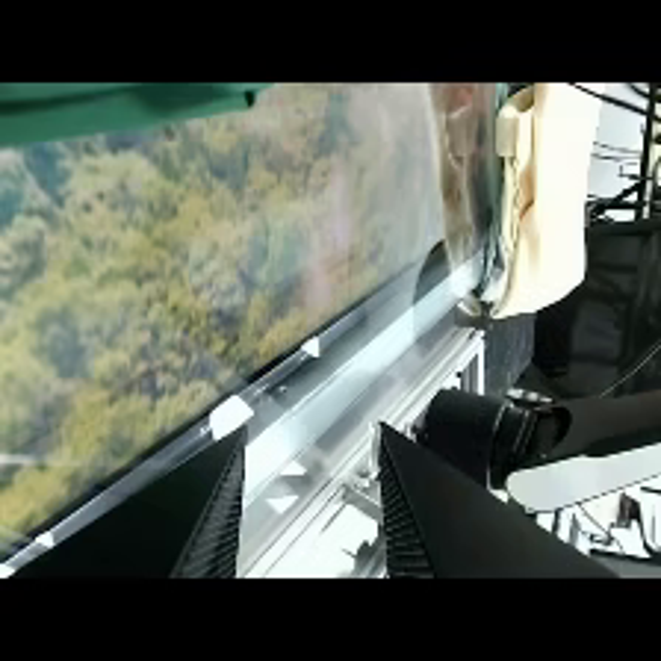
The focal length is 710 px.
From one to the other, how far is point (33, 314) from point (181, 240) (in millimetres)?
100

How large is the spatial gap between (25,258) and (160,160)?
3.68 inches

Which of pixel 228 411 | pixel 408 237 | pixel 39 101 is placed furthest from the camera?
pixel 408 237

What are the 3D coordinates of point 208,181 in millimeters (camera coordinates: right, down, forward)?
(-56, -90, 395)

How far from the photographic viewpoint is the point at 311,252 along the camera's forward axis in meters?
0.509

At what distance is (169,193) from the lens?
0.369 m

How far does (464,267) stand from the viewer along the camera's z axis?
2.650 feet

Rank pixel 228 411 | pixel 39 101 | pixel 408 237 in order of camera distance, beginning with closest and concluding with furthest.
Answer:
pixel 39 101 < pixel 228 411 < pixel 408 237

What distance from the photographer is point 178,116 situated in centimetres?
36.4

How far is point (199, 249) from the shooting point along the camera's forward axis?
15.68 inches

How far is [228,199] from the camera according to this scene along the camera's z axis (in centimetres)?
41.4

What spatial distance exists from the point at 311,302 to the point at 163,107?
205 mm

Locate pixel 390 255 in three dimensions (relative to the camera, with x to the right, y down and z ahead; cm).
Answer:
(7.4, -7.7, 63.2)

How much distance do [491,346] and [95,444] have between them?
0.690 m

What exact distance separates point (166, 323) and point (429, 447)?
0.385 metres

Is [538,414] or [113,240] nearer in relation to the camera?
[113,240]

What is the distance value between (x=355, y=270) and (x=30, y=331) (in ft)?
1.034

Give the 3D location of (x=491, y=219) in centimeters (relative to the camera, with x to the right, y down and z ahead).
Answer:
(22.1, -14.8, 85.6)

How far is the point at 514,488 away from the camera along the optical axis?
644 mm

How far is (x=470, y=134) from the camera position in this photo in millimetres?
764

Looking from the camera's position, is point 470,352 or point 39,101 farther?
point 470,352

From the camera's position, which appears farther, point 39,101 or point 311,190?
point 311,190

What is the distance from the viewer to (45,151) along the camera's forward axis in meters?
0.300
